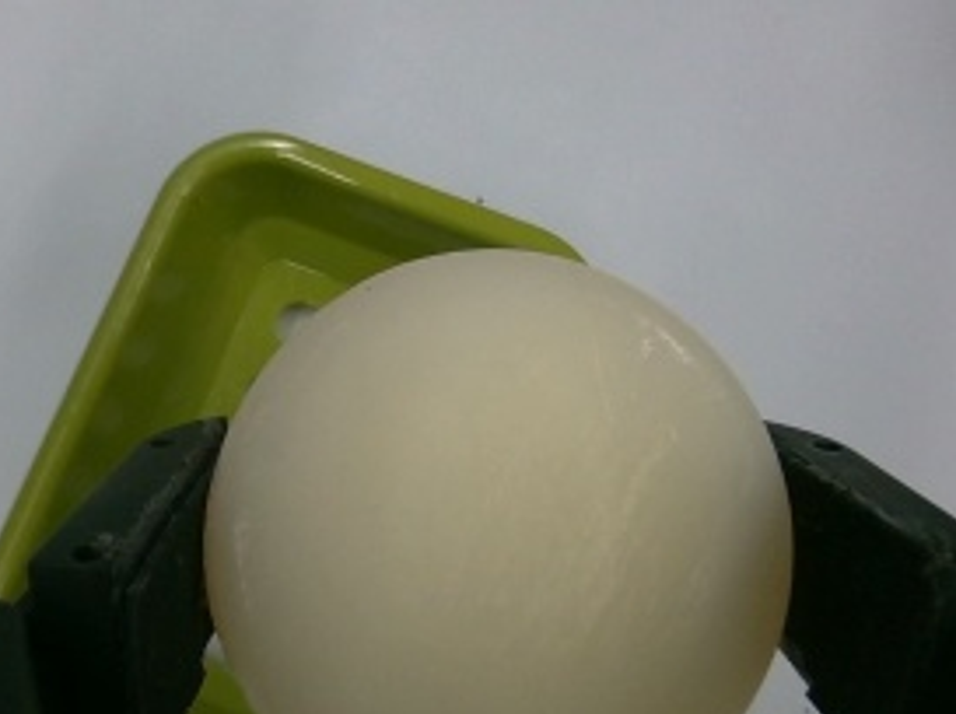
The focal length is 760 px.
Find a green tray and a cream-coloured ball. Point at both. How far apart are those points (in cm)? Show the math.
Green tray: at (278, 218), depth ≈ 17.3 cm
Cream-coloured ball: at (495, 519), depth ≈ 7.6 cm
Gap across the image ≈ 6.8 cm
Depth gap = 17.3 - 7.6 = 9.7 cm
Distance = √(gap across the image² + depth gap²) = √(6.8² + 9.7²) = 11.8 cm
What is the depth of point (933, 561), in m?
0.066
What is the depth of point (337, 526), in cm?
7.7
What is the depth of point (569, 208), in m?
0.189
